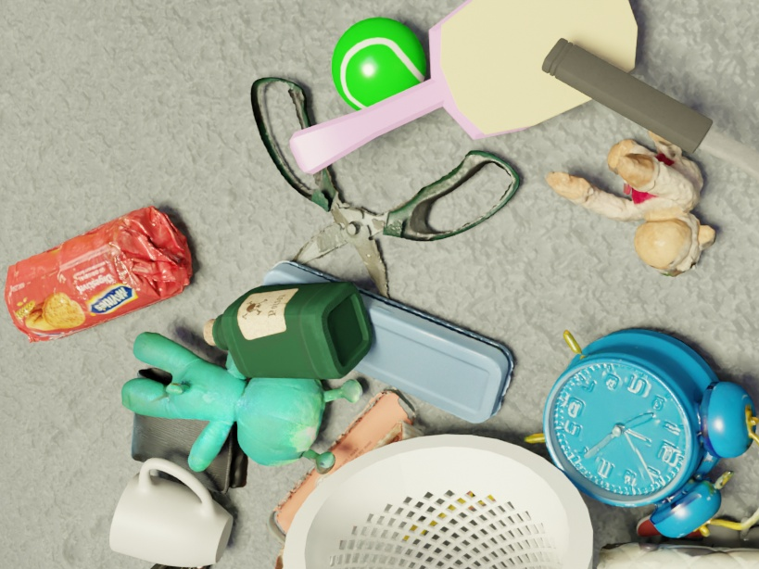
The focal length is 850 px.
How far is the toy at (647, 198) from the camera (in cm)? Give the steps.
Opposite edges: (552, 172), (679, 274)
Actual size ≈ 10.5 cm
Size in the image = √((679 − 552)² + (274 − 172)²) = 163 px
Distance = focal length × actual size / size in the image = 850 × 10.5 / 163 = 54.8 cm
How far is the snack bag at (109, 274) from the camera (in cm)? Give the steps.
Opposite edges: (8, 310), (186, 238)
Actual size ≈ 16.3 cm
Size in the image = √((186 − 8)² + (310 − 238)²) = 192 px
Distance = focal length × actual size / size in the image = 850 × 16.3 / 192 = 72.2 cm
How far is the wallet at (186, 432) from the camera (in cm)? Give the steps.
Opposite edges: (133, 416), (248, 462)
Actual size ≈ 10.9 cm
Size in the image = √((248 − 133)² + (462 − 416)²) = 124 px
Distance = focal length × actual size / size in the image = 850 × 10.9 / 124 = 74.7 cm
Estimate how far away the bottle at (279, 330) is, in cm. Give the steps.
Opposite edges: (204, 331), (373, 331)
Actual size ≈ 12.7 cm
Size in the image = 373 − 204 = 169 px
Distance = focal length × actual size / size in the image = 850 × 12.7 / 169 = 63.9 cm
